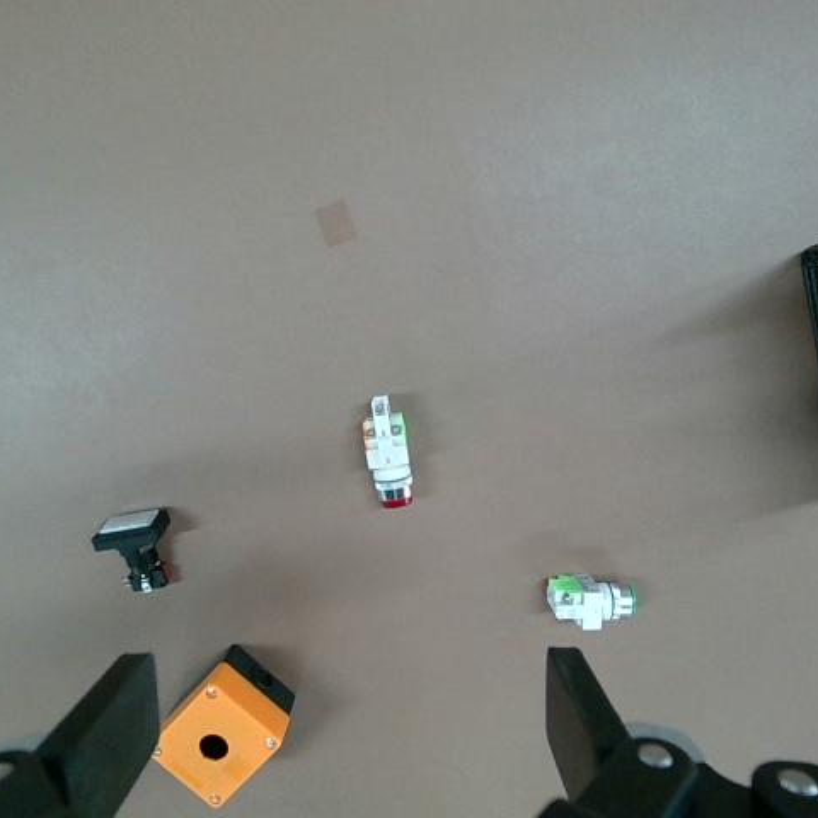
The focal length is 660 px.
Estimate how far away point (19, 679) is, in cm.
55.4
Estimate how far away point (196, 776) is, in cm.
49.3
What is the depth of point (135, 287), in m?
0.499
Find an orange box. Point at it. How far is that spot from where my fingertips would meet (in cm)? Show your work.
Where the fingertips would meet: pixel (355, 666), depth ≈ 16.4 cm
Orange box: pixel (227, 728), depth ≈ 48.6 cm
Forward = object depth - fingertip depth = 48.6 - 16.4 = 32.2 cm
Right of the fingertips ≈ -11.5 cm
Down from the fingertips ≈ 16.9 cm
Straight-line distance = sqrt(forward^2 + right^2 + down^2) = sqrt(32.2^2 + (-11.5)^2 + 16.9^2) = 38.1 cm
